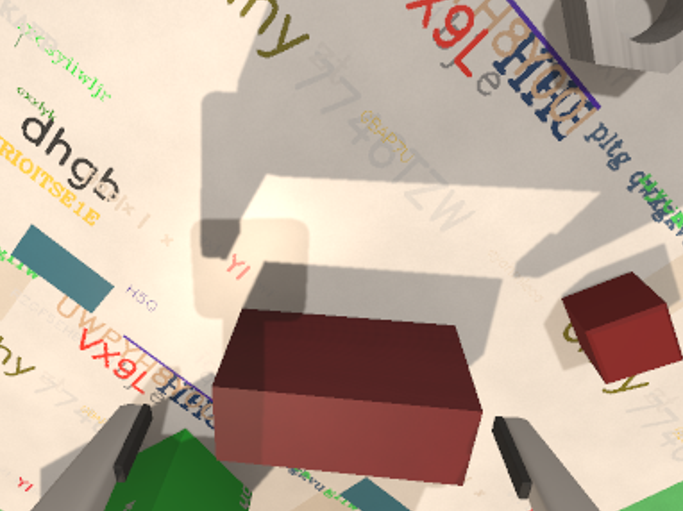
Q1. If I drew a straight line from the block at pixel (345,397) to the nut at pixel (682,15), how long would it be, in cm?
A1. 13 centimeters.

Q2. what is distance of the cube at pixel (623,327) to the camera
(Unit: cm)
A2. 16 centimeters.

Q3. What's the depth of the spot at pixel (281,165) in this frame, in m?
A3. 0.17 meters.

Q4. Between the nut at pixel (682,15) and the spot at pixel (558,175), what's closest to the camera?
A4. The nut at pixel (682,15).

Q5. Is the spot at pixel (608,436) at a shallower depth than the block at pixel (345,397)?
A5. No.

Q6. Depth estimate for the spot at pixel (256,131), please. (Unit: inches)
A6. 6 inches.

